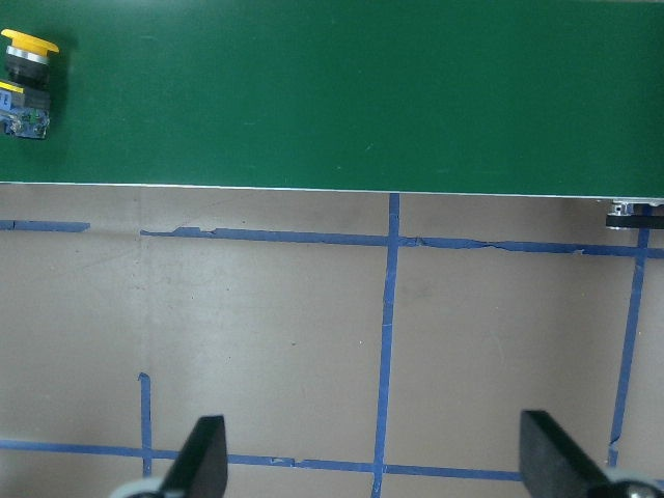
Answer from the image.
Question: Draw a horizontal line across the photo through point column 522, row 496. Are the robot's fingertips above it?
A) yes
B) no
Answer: A) yes

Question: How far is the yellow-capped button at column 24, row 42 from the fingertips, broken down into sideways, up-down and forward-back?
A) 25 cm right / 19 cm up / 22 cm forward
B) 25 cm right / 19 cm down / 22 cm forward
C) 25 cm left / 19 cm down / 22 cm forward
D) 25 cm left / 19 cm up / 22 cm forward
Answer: D) 25 cm left / 19 cm up / 22 cm forward

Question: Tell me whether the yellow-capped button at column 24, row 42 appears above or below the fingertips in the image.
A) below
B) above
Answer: B) above

